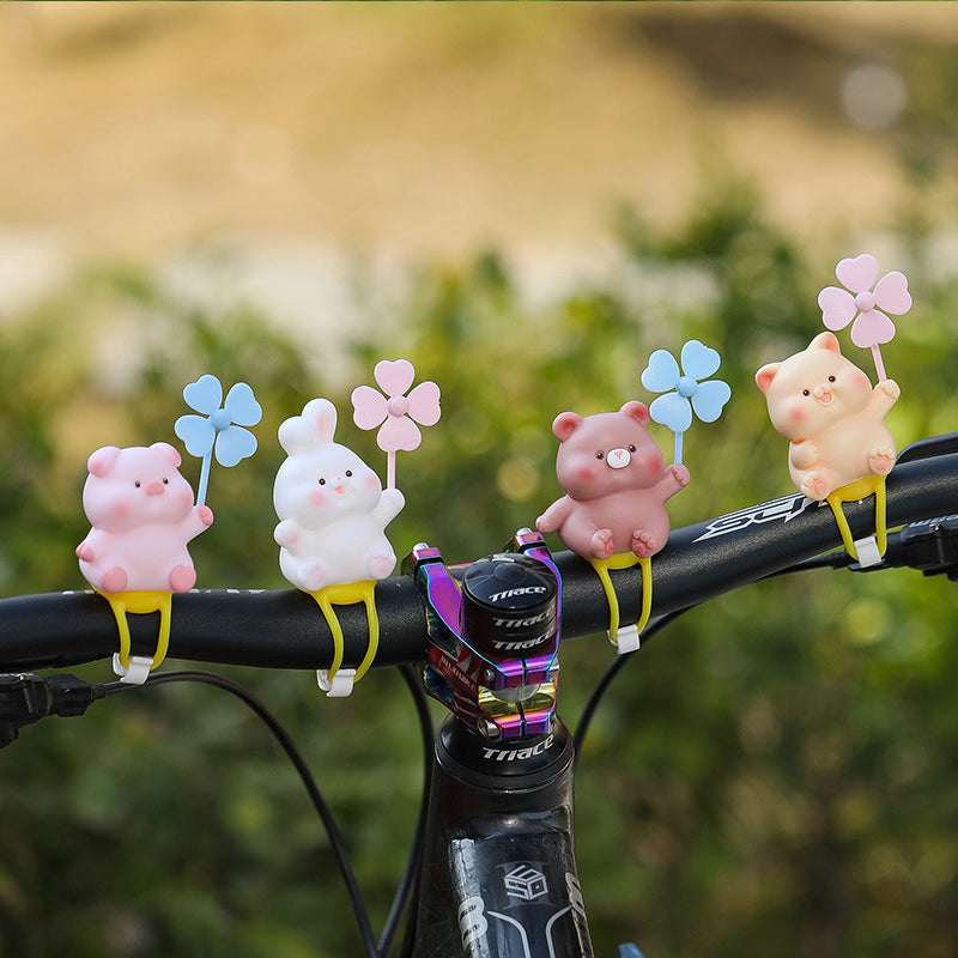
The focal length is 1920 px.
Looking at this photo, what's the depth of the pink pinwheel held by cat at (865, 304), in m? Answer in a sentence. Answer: The range from the camera to the pink pinwheel held by cat at (865, 304) is 0.732 m.
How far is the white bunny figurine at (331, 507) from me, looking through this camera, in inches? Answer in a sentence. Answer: The distance between the lens and the white bunny figurine at (331, 507) is 27.2 in.
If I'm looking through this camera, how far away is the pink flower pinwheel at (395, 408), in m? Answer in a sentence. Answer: From the viewpoint of this photo, the pink flower pinwheel at (395, 408) is 0.698 m away.
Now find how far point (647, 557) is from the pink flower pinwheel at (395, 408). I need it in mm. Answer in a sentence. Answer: The distance from the pink flower pinwheel at (395, 408) to point (647, 557) is 111 mm.
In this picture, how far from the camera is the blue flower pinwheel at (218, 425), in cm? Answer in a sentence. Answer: From the viewpoint of this photo, the blue flower pinwheel at (218, 425) is 68.8 cm away.
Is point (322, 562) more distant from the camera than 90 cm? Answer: No
